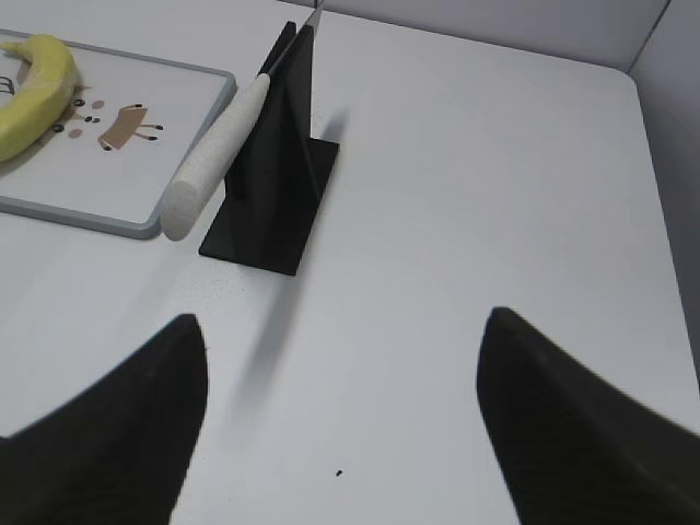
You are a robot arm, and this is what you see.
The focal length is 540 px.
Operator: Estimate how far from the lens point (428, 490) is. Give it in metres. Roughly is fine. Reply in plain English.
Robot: The range from the camera to point (428, 490) is 0.32 metres.
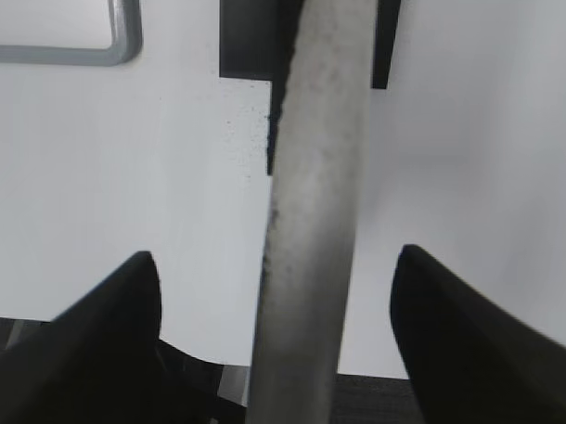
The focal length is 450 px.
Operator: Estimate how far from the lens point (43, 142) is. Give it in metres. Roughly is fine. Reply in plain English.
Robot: The range from the camera to point (43, 142) is 0.23 metres.
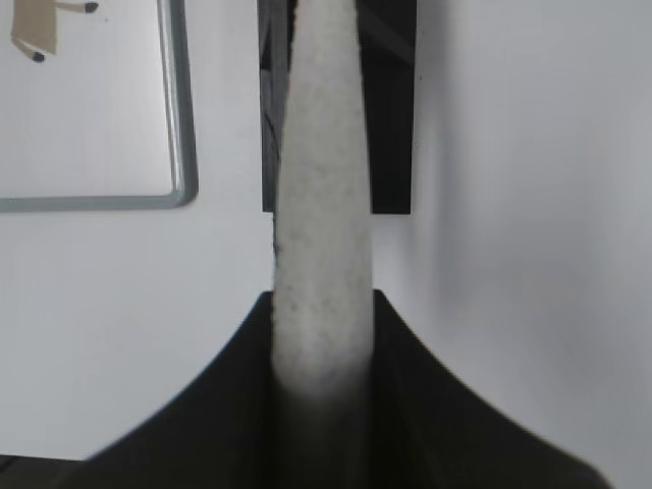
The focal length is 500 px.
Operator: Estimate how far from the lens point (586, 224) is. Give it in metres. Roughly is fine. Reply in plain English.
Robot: The range from the camera to point (586, 224) is 0.26 metres.
